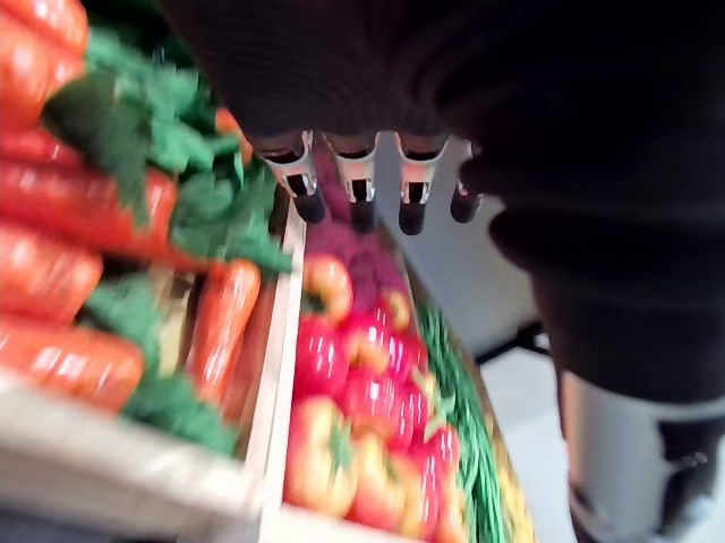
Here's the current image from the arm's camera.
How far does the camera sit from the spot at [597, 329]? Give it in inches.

Approximately 2.6 inches.

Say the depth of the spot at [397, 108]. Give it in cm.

The camera is 7.2 centimeters from the spot at [397, 108].

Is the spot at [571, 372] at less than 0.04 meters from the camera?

No.

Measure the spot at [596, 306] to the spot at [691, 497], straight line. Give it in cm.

My estimate is 6.2 centimeters.

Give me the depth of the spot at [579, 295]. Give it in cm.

It's about 6.4 centimeters away.

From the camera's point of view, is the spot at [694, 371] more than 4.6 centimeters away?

Yes.

